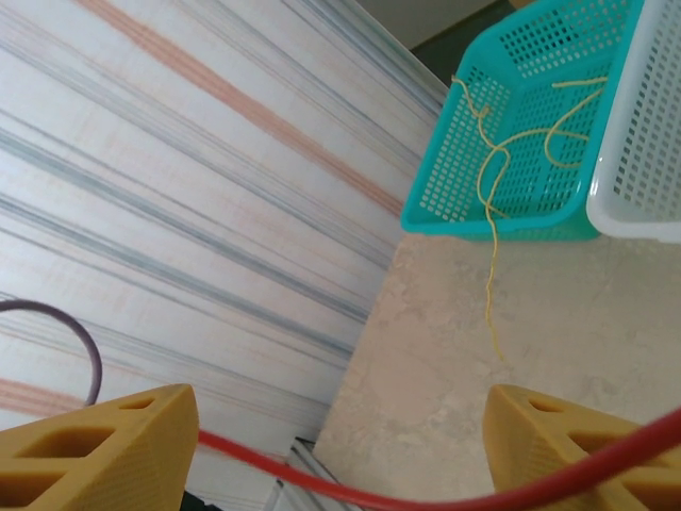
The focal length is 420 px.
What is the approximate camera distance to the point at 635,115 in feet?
1.279

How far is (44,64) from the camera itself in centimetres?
55.1

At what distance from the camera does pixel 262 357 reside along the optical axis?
72.0cm

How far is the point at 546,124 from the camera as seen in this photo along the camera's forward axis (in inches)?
23.45

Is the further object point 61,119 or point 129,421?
point 61,119

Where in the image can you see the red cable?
(361, 495)

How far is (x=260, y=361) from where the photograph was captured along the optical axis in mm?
718

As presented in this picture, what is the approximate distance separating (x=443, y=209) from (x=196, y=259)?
38.9cm

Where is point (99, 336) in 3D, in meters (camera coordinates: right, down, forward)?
(-0.344, 0.121, 0.601)

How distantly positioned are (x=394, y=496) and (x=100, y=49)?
721 mm

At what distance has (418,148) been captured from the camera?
0.864 m

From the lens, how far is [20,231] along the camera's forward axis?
54.9cm

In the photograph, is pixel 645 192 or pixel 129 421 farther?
pixel 645 192

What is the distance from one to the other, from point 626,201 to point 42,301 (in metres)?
0.698

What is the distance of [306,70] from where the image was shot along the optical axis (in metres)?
0.735

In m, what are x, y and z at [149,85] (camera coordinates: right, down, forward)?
(-0.279, -0.247, 0.615)

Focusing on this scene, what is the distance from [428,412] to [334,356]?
0.896 ft

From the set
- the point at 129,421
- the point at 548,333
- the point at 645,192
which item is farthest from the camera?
the point at 548,333
